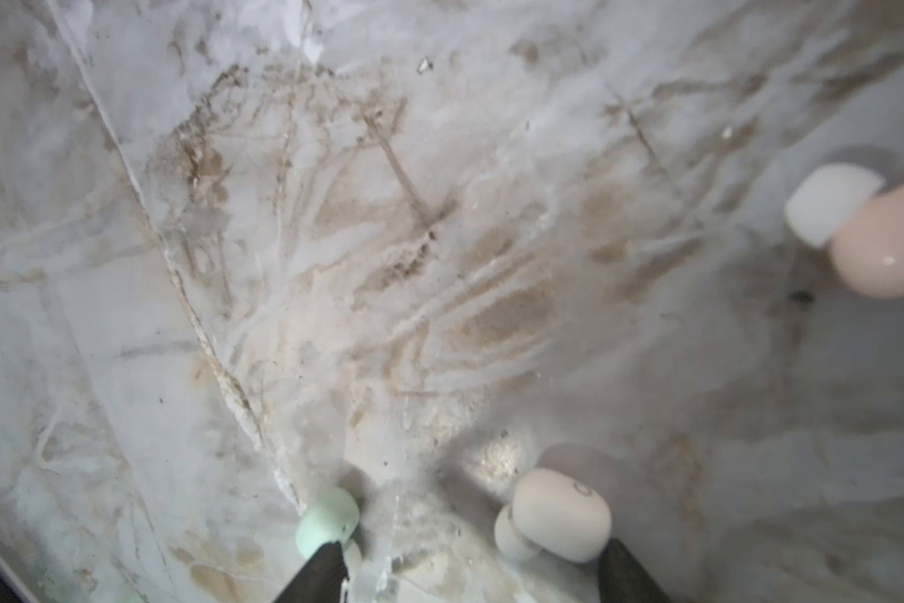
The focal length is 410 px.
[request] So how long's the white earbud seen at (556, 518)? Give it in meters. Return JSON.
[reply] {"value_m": 0.028}
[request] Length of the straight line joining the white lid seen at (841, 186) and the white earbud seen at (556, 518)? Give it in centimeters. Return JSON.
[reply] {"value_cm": 7.7}
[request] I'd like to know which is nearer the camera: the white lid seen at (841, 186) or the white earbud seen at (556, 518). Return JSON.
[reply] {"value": "white lid"}
